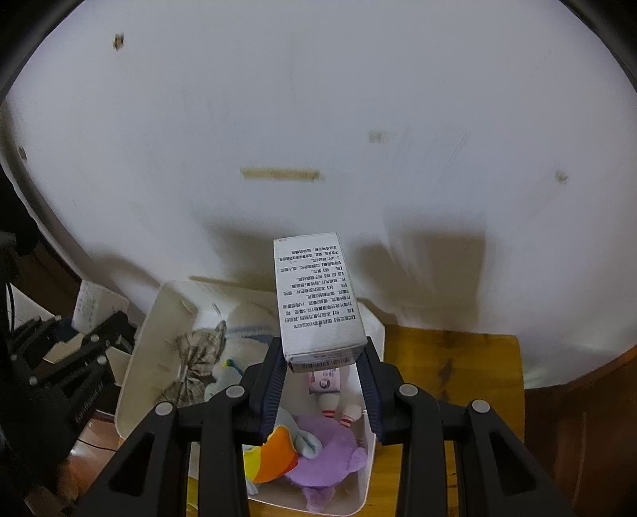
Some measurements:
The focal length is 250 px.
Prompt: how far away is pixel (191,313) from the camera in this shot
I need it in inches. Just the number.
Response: 13.1

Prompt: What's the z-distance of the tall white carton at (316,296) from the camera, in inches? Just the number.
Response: 4.2

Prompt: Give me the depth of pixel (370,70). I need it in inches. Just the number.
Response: 4.2

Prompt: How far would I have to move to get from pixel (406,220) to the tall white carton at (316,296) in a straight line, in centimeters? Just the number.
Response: 12.8

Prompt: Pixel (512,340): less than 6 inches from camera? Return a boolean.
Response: False

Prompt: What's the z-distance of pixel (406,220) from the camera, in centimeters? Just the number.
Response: 19.5

